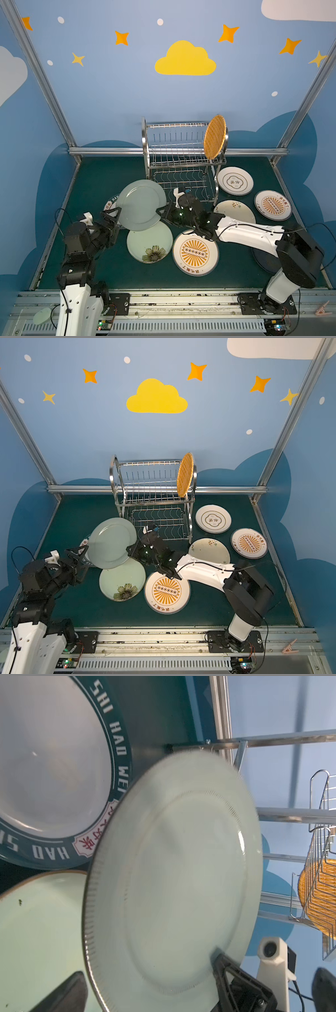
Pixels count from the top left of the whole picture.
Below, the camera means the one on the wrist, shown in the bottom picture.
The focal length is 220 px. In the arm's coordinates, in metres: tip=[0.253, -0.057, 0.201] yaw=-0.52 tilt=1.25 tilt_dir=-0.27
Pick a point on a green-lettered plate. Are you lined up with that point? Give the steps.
Green-lettered plate: pixel (17, 734)
Going straight down, the gripper lands at: (90, 941)
Gap right in the picture ≈ 0.055 m (as if seen from straight overhead; perspective puts the point's pixel left of the landing spot)
Gap up in the picture ≈ 0.111 m
Picture right, in the arm's axes = (cos(yaw), sin(yaw)) = (cos(-0.52), sin(-0.52)) = (0.868, -0.497)
Picture up, in the arm's axes = (-sin(yaw), cos(yaw)) = (0.497, 0.868)
Move = gap right * picture right + gap up * picture up = 0.055 * (0.868, -0.497) + 0.111 * (0.497, 0.868) = (0.103, 0.069) m
Target = tip + move = (0.253, -0.057) + (0.103, 0.069) = (0.356, 0.012) m
Distance to move = sqrt(0.103^2 + 0.069^2) = 0.124 m
Lined up (within 0.02 m)? 0.124 >= 0.02, so no
